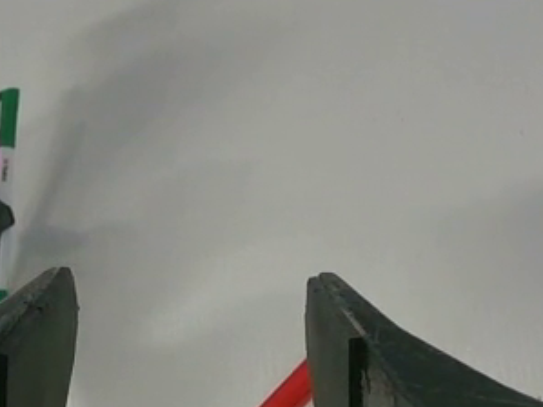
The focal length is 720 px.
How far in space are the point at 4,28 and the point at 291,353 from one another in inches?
15.02

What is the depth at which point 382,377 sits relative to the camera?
0.290 ft

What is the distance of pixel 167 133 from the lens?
44.9cm

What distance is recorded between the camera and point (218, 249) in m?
0.395

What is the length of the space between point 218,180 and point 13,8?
28.3 centimetres

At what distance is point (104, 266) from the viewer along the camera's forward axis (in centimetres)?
41.8

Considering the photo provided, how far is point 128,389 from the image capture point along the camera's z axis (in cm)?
37.4

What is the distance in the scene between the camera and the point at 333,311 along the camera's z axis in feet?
0.387

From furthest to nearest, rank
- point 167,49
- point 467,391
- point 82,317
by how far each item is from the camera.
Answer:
point 167,49
point 82,317
point 467,391

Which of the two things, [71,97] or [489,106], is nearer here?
[489,106]

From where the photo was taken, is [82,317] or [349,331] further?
[82,317]

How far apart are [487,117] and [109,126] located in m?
0.239

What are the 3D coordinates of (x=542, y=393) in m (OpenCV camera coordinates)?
(0.112, 0.079, 0.306)

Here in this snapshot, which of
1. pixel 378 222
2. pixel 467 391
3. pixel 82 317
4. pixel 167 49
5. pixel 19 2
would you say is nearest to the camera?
pixel 467 391

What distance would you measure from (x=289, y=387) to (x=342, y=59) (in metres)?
0.197

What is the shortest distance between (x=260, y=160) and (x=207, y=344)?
110mm

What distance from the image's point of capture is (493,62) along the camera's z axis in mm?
389

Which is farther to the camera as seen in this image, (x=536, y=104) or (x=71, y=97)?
(x=71, y=97)

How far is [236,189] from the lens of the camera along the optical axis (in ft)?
1.344

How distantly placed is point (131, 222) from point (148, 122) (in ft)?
0.239

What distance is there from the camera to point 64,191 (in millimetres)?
457

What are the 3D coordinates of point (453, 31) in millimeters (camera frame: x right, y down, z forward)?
(101, -96, 408)

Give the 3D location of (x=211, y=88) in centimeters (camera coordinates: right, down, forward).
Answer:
(-3.9, -7.4, 45.4)
